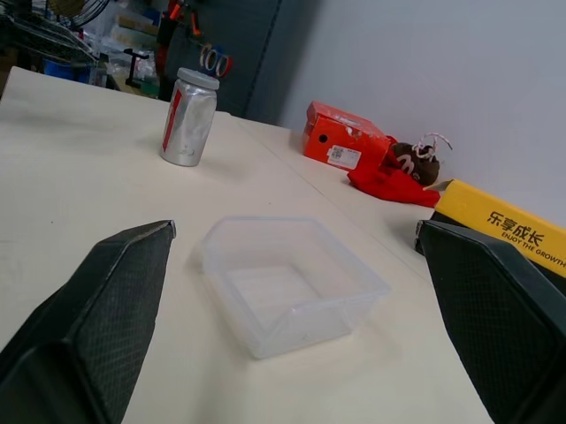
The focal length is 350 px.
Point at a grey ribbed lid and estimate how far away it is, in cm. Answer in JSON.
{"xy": [193, 77], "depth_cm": 40.7}
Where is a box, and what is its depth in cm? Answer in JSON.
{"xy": [342, 140], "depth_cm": 70.3}
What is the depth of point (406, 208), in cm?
64.0
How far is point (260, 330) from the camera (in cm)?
20.7
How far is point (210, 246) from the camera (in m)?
0.27
